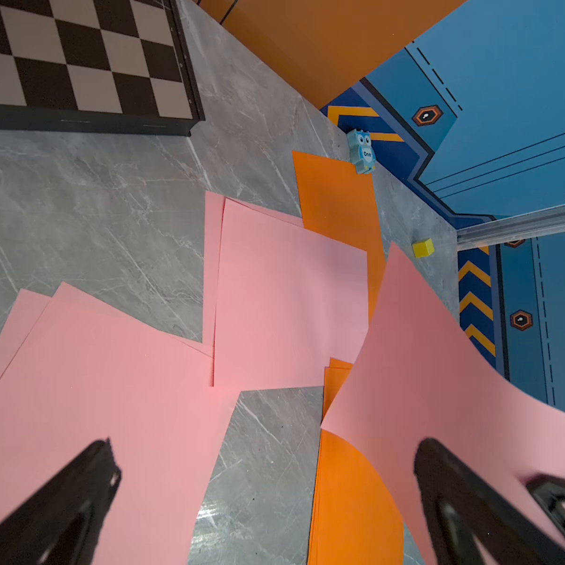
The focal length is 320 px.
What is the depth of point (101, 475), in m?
0.087
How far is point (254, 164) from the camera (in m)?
0.424
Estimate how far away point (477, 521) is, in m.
0.074
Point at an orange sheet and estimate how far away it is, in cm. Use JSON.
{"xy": [357, 519], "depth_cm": 46.4}
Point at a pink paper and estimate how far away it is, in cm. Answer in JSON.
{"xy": [291, 277], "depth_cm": 44.0}
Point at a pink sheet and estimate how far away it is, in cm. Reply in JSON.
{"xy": [99, 375], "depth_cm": 28.0}
